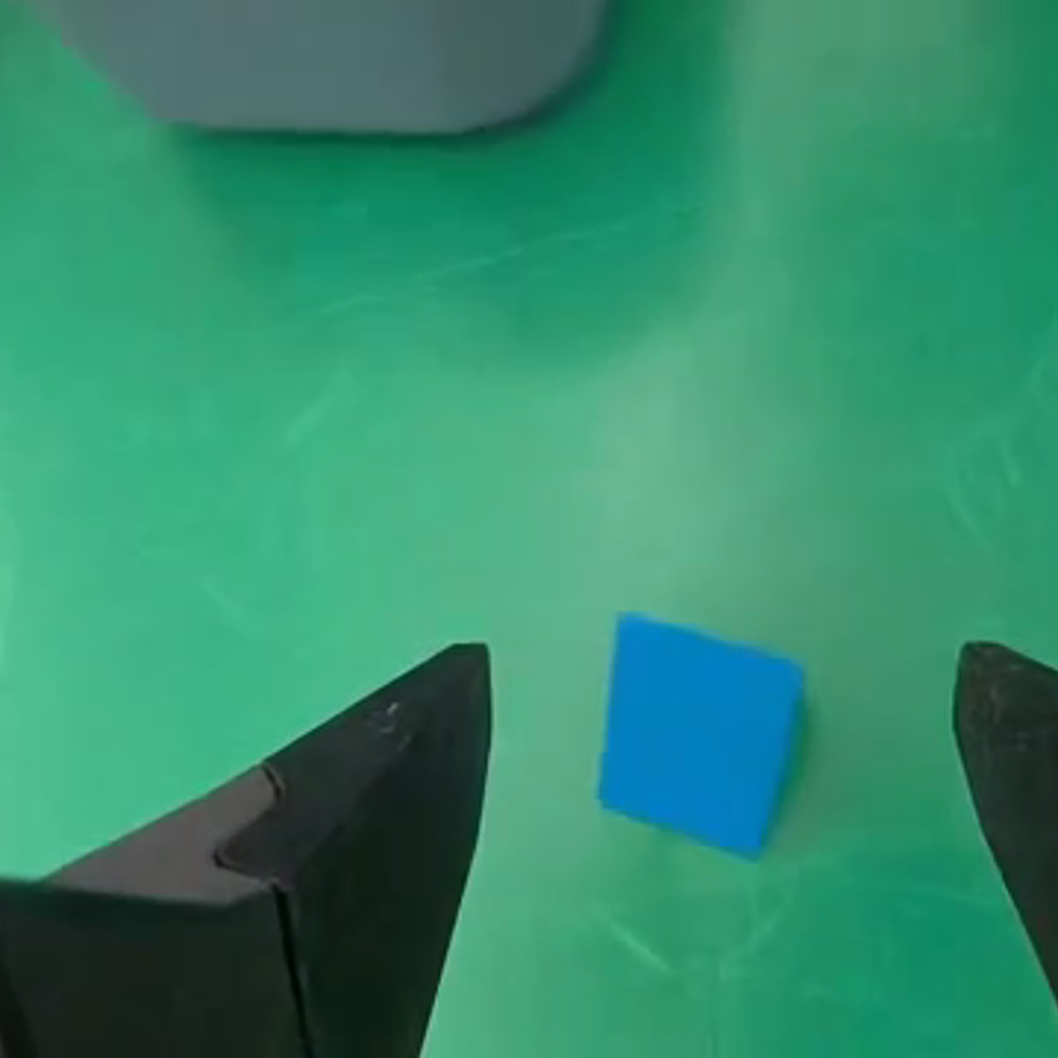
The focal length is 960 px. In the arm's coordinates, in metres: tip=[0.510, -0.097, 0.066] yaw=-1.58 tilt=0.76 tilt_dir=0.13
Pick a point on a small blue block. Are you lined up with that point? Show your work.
Small blue block: at (697, 736)
Spot straight below the gripper: (736, 770)
Error right in the image: about -0.006 m
Error up in the image: about 0.006 m
Image right, in the arm's axes = (cos(yaw), sin(yaw)) = (cos(-1.58), sin(-1.58)) = (-0.009, -1.000)
Image up, in the arm's axes = (-sin(yaw), cos(yaw)) = (1.000, -0.009)
Move = error right * image right + error up * image up = -0.006 * (-0.009, -1.000) + 0.006 * (1.000, -0.009) = (0.006, 0.006) m
New position = tip + move = (0.510, -0.097) + (0.006, 0.006) = (0.516, -0.091) m
Length of the move = sqrt(0.006^2 + 0.006^2) = 0.008 m
Lined up (within 0.02 m)? 0.008 < 0.02, so yes
